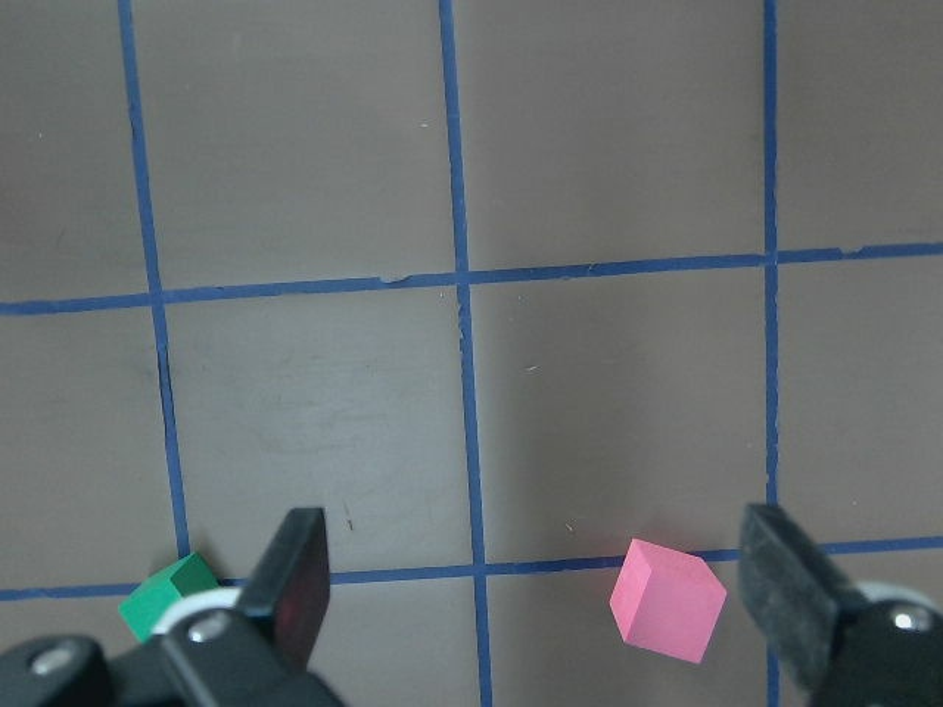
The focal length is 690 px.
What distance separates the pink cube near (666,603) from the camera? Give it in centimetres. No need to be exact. Maybe 49 cm.
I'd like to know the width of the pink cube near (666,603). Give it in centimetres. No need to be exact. About 8 cm across.
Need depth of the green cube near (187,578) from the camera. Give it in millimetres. Close to 532 mm.
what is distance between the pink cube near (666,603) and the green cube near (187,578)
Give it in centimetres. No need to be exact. They're about 36 cm apart.
